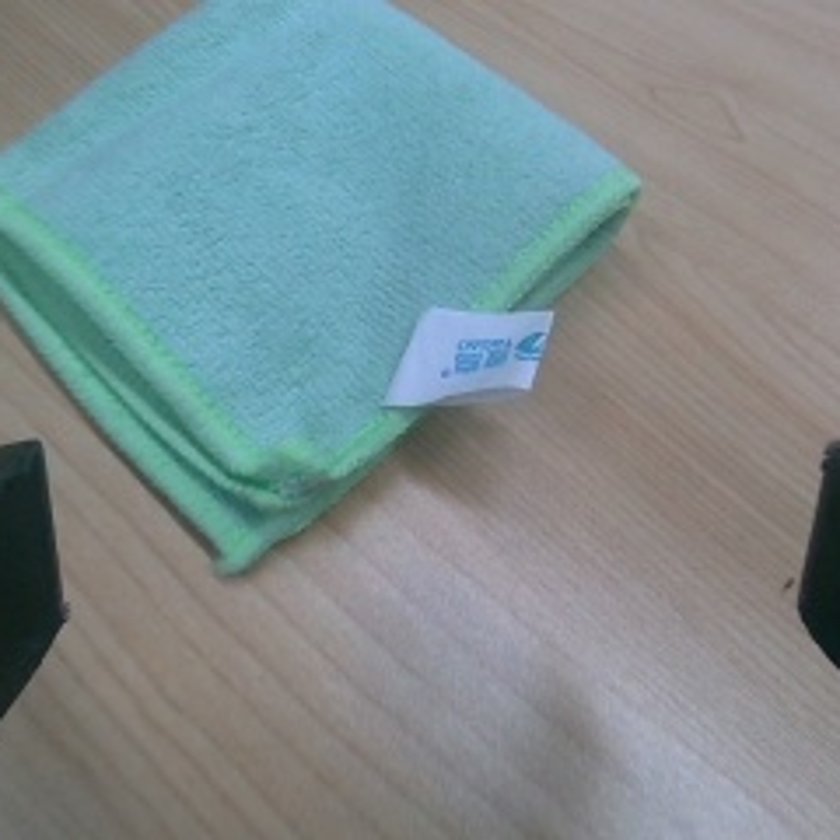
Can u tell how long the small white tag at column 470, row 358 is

~2.7 cm

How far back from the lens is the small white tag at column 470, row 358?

~15.1 cm

